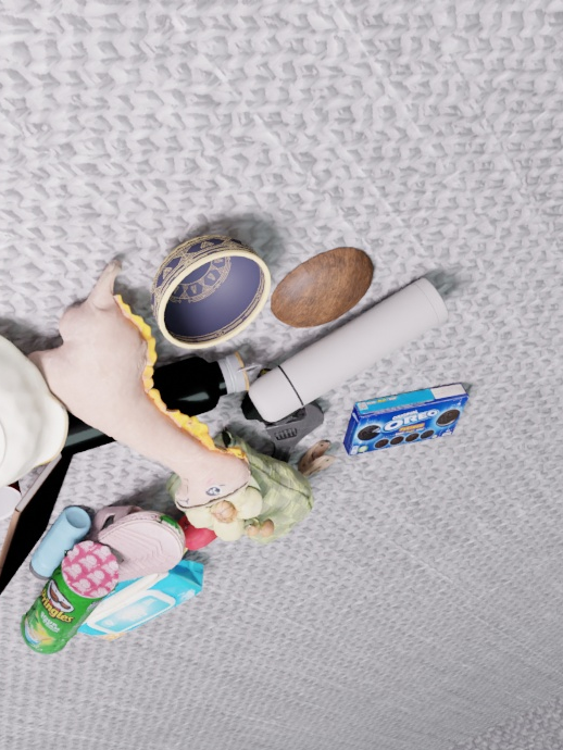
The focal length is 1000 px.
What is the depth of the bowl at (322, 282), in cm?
102.8
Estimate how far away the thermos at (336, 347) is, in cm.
106.8
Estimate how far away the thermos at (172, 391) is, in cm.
105.4
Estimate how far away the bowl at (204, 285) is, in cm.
92.7
